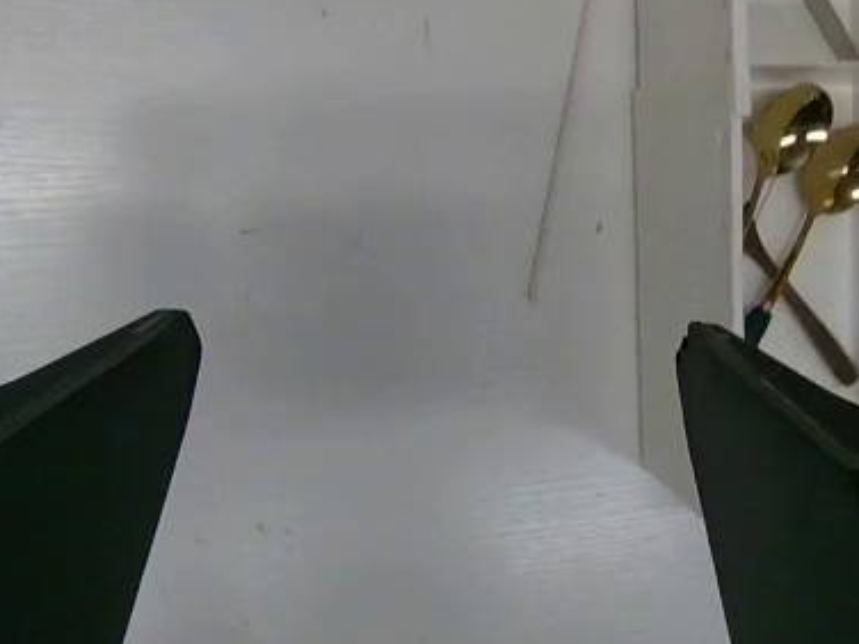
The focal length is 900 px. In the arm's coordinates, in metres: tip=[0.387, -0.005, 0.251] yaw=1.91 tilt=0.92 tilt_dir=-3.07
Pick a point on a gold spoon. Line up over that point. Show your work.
Gold spoon: pixel (841, 176)
Spot straight below the gripper: (269, 270)
Gap right in the image ≈ 0.259 m
Gap up in the image ≈ 0.043 m
Image right, in the arm's axes = (cos(yaw), sin(yaw)) = (cos(1.91), sin(1.91)) = (-0.333, 0.943)
Image up, in the arm's axes = (-sin(yaw), cos(yaw)) = (-0.943, -0.333)
Move = gap right × image right + gap up × image up = 0.259 × (-0.333, 0.943) + 0.043 × (-0.943, -0.333) = (-0.127, 0.230) m
New position = tip + move = (0.387, -0.005) + (-0.127, 0.230) = (0.260, 0.225) m
Distance to move = √((-0.127)² + 0.230²) = 0.263 m
Lined up already (within 0.02 m)? 0.263 ≥ 0.02, so no
